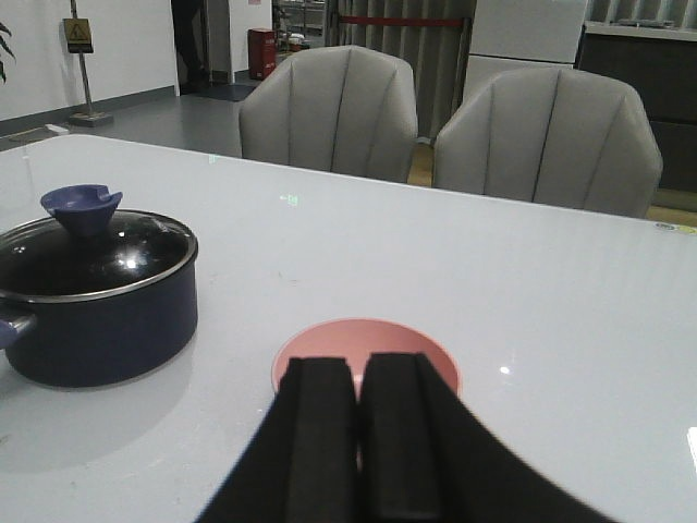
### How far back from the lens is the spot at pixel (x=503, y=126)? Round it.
117 centimetres.

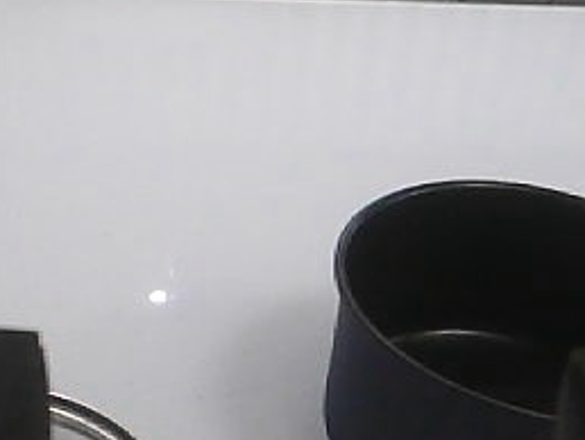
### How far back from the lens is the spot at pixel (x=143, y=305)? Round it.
56 centimetres.

